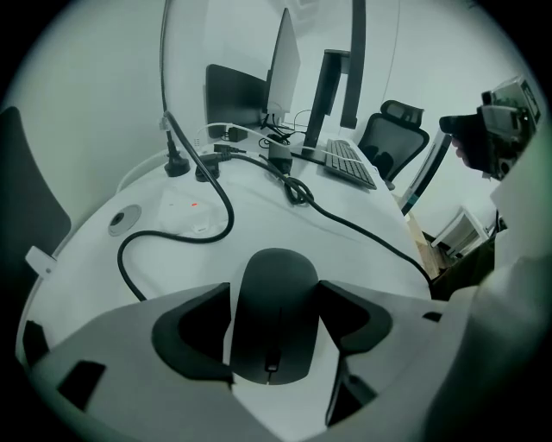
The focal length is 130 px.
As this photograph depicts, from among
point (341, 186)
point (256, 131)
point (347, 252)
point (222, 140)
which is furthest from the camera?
point (256, 131)

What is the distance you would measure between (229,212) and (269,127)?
66.2 centimetres

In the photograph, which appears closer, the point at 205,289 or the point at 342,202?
the point at 205,289

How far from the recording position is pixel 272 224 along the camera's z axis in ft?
0.549

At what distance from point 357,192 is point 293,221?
193mm

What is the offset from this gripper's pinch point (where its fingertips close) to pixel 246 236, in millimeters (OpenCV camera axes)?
(-44, -36, 39)

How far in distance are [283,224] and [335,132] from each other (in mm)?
1344

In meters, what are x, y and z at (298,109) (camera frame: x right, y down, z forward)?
(0.199, -1.019, 0.960)

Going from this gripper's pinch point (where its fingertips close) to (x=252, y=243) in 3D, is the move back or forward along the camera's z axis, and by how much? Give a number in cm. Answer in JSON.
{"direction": "forward", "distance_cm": 3.4}

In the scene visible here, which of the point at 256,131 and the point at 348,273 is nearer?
the point at 348,273

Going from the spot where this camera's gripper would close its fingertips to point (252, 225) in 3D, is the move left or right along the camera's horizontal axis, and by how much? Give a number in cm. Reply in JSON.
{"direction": "left", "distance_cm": 3.9}

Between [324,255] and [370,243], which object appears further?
[370,243]

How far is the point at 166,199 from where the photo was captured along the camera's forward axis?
0.136 meters

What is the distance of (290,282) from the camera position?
3.96 inches

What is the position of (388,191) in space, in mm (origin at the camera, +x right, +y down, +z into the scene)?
(332, -90, 313)

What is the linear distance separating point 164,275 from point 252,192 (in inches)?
6.43

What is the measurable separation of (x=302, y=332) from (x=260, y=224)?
124 mm

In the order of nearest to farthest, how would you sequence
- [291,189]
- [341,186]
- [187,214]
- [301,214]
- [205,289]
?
[205,289], [187,214], [301,214], [291,189], [341,186]

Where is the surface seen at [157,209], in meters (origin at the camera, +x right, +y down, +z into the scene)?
(-0.181, -0.018, 0.156)

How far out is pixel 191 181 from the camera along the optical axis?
16.4 centimetres

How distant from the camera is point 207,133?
0.350 m

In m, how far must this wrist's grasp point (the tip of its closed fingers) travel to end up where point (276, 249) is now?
0.032

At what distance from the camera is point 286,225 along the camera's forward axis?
6.61 inches

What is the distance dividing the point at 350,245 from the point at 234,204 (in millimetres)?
172

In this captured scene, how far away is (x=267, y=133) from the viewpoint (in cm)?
56.4

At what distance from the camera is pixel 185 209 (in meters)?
0.130

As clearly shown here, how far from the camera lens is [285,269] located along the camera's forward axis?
0.354ft
